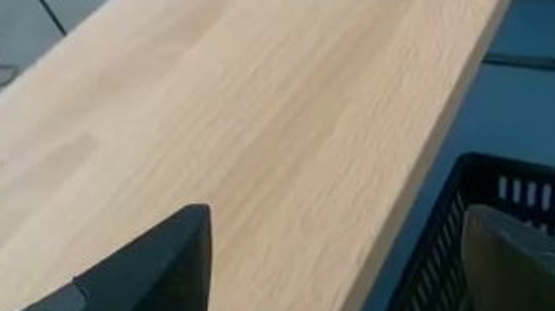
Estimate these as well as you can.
I need to know if the surface at <350, 91> is closer than 0.4 metres to the camera. Answer yes or no.
Answer:
yes
What's the depth of the surface at <289, 232> in this frame (m)? Answer in a sentence.
Answer:
The depth is 0.176 metres.
Find the depth of the surface at <85, 174>. Report lengths in m. Tell me briefly.
Answer:
About 0.220 metres from the camera.
Compare the depth of the surface at <253, 225> and the surface at <140, 0>. Which is farther? Answer in a sentence.
Answer:
The more distant is the surface at <140, 0>.
Estimate the camera's range to the surface at <346, 308>. Report lengths in m. Tell me briefly.
Answer:
0.157 metres, roughly.
